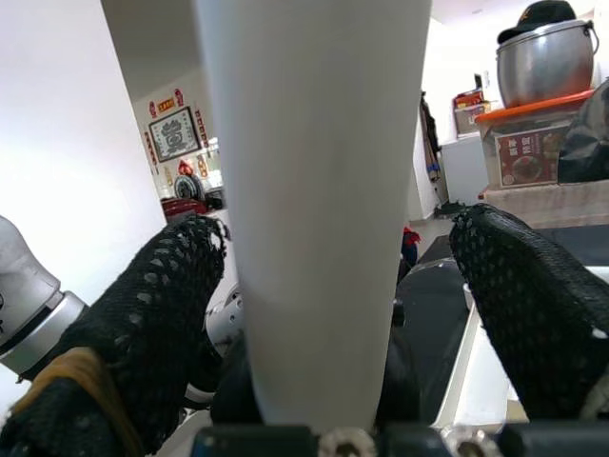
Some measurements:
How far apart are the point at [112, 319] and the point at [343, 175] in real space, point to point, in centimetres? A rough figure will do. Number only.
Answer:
4
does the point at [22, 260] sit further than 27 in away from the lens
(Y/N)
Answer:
N.
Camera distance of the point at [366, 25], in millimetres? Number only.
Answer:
64
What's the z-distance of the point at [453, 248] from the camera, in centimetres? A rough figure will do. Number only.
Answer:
10
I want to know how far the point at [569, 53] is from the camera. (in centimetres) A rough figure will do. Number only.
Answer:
97
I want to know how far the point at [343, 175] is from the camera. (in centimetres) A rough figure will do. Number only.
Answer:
6
